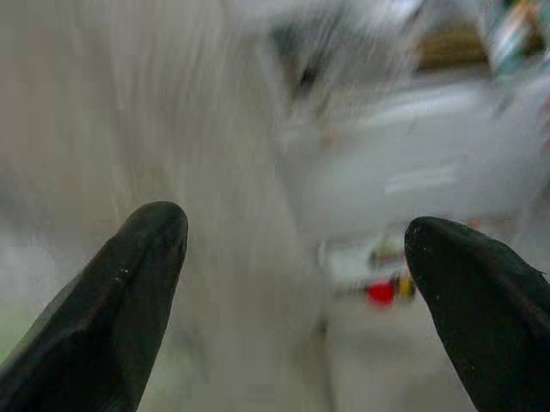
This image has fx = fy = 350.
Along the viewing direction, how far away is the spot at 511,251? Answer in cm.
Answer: 7.3 cm
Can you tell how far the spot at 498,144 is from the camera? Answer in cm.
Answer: 48.9 cm
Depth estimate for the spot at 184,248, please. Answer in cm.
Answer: 10.3 cm
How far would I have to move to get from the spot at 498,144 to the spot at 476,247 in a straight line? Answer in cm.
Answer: 50.3 cm
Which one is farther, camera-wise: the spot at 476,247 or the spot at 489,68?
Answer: the spot at 489,68
